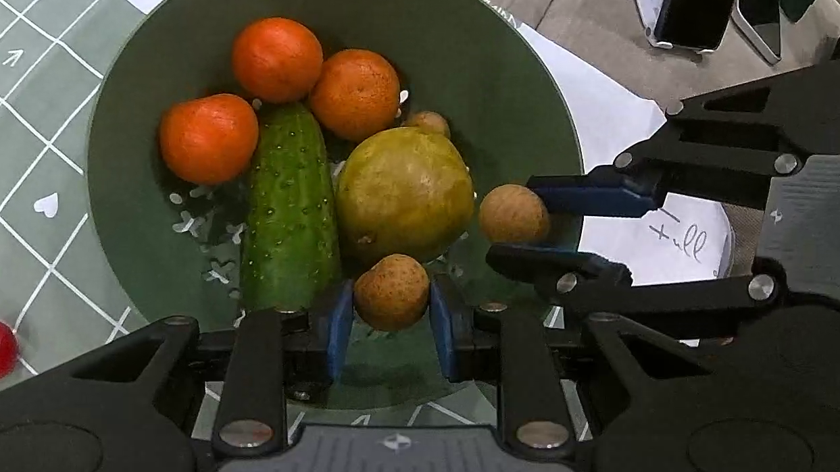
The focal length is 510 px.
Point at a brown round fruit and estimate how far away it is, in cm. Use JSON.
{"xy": [511, 211], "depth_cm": 18.2}
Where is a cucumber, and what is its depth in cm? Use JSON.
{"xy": [290, 251], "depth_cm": 17.2}
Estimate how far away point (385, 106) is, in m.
0.243
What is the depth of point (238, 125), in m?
0.202
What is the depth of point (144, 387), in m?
0.066
